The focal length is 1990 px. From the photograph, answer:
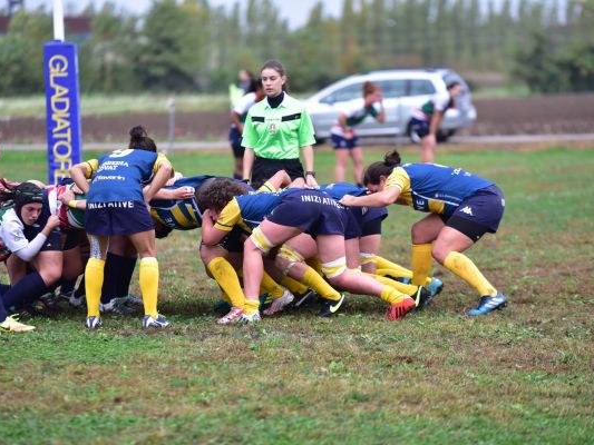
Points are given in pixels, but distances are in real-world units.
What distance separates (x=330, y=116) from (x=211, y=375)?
39.2 m

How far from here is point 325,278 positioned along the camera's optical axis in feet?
53.6

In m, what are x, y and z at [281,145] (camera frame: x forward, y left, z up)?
(18.56, 0.15, 0.72)

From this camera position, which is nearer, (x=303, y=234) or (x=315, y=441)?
(x=315, y=441)

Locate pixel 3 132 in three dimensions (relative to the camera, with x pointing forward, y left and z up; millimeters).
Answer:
(37308, 5491, 1681)

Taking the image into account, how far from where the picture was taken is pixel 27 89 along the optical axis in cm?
4312

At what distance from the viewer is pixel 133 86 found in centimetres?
6687

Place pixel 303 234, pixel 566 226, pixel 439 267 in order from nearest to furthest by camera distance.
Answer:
pixel 303 234
pixel 439 267
pixel 566 226

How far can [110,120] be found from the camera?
45809 mm

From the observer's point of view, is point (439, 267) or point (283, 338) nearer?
point (283, 338)

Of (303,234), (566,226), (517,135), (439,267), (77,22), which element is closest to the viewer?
(303,234)

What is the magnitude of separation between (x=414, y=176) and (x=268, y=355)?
12.1 ft

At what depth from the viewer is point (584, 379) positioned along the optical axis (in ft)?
38.6

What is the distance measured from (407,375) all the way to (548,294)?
5.83 metres

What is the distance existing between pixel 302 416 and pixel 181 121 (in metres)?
51.6

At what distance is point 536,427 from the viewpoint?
1006 centimetres

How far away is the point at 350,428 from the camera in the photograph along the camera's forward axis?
32.4 ft

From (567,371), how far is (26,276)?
4.81 metres

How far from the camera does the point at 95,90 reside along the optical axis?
54495mm

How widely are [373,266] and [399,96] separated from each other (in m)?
34.9

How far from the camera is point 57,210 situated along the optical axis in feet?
49.2

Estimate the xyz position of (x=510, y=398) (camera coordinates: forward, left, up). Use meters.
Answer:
(10.95, -1.18, -0.97)

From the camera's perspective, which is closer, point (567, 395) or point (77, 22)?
point (567, 395)
